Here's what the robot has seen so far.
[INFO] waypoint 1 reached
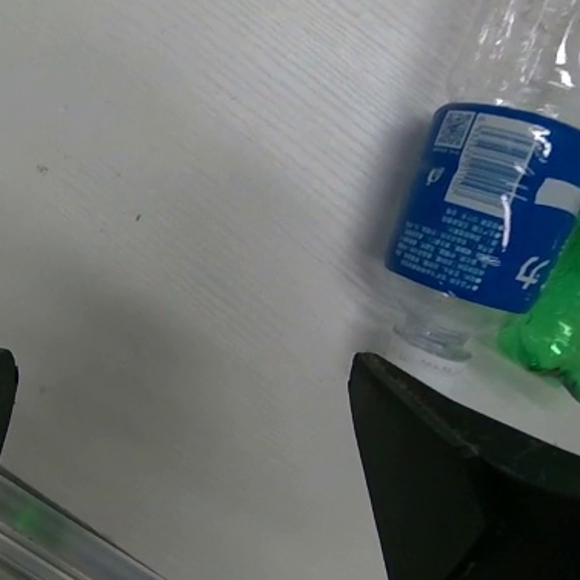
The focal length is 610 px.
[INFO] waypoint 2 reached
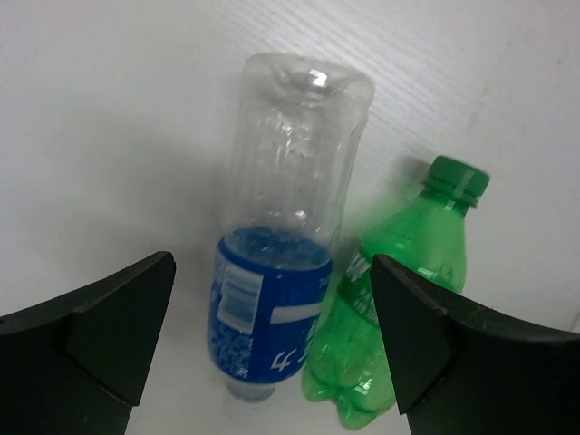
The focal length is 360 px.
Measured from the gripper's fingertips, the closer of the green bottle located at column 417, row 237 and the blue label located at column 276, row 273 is the blue label.
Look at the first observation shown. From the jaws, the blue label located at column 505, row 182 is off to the right as seen in the photo.
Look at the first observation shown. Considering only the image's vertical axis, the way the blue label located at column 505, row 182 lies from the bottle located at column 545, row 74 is down.
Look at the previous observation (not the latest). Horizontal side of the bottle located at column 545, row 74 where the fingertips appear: left
